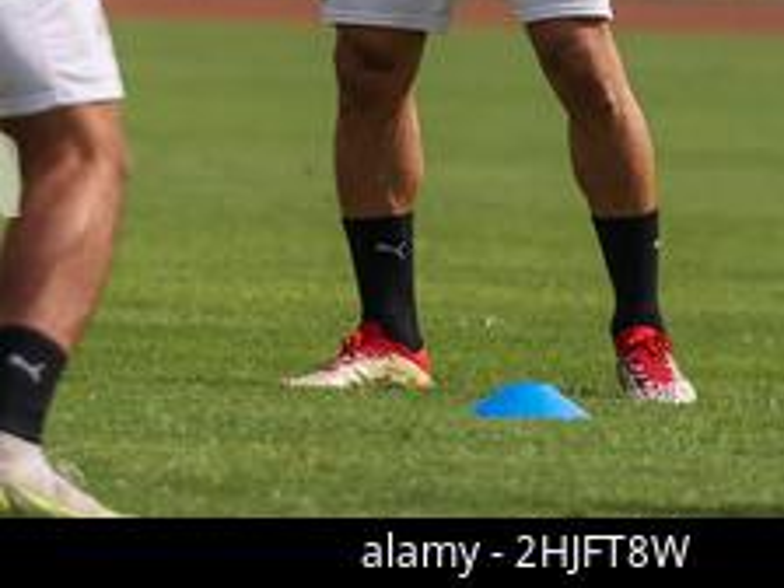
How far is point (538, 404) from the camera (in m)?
18.906
